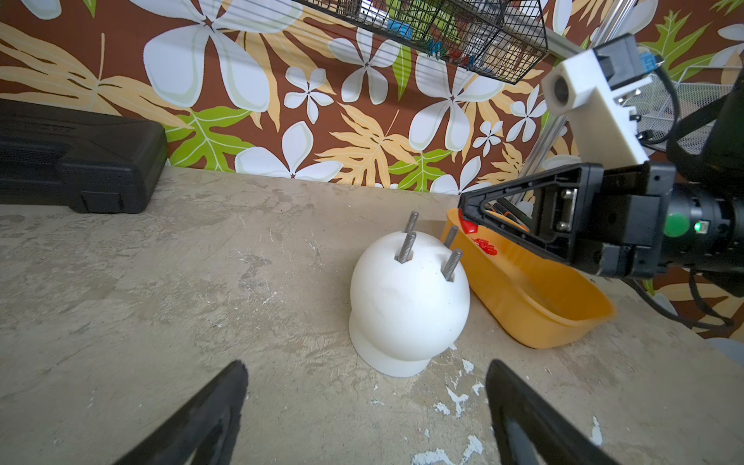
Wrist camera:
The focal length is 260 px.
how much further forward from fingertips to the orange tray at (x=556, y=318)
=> 15.8 centimeters
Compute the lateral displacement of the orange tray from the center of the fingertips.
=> right by 21.3 centimeters
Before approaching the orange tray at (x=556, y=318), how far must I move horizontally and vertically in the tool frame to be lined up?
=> right by 21.3 centimeters; down by 13.1 centimeters
